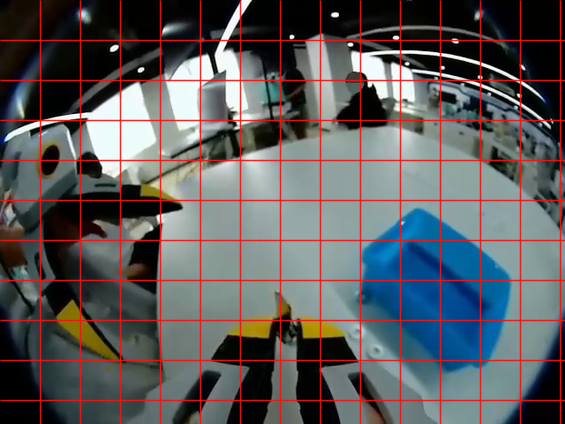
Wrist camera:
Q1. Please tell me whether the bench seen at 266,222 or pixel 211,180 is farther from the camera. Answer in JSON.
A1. {"estimate": "pixel 211,180"}

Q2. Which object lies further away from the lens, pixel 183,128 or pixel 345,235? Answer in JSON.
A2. {"estimate": "pixel 183,128"}

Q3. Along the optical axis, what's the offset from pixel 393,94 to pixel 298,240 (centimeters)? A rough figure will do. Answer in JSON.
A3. {"estimate_cm": -330}

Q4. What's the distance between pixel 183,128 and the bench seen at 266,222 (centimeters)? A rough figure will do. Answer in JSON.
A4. {"estimate_cm": 414}

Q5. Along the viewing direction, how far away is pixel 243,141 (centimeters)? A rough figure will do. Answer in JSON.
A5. {"estimate_cm": 246}

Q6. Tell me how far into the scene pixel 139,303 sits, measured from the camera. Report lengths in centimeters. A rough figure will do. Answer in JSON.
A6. {"estimate_cm": 19}

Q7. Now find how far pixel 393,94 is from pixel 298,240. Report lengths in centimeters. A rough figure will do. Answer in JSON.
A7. {"estimate_cm": 569}

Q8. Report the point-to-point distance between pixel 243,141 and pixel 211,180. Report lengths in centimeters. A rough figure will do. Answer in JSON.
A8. {"estimate_cm": 224}

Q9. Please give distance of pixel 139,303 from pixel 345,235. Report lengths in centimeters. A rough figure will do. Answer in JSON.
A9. {"estimate_cm": 32}

